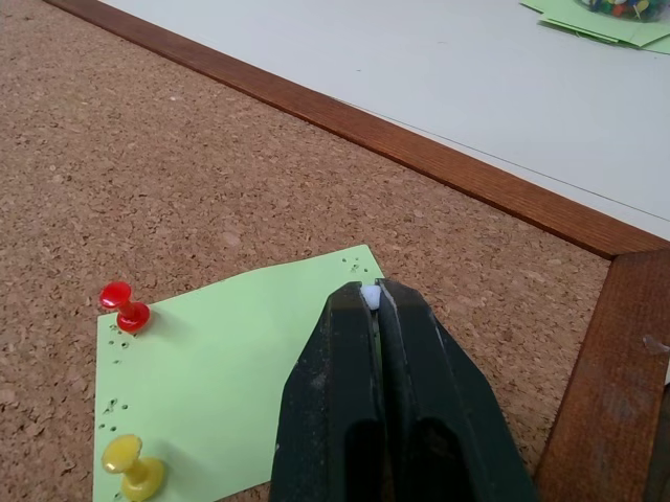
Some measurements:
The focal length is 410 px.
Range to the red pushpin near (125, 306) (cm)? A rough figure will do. 9 cm
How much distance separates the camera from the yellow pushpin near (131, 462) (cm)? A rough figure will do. 7 cm
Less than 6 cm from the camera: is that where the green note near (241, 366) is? no
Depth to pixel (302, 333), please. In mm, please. 104 mm
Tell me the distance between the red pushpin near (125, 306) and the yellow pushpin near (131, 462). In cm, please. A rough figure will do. 3 cm
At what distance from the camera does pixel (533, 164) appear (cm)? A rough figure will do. 17 cm
